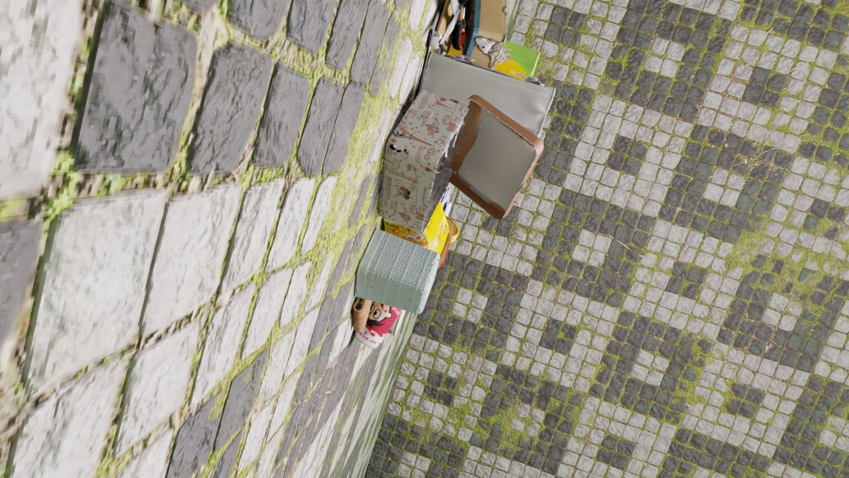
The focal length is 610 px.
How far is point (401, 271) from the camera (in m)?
0.913
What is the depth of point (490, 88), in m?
0.917
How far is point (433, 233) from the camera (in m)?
0.983
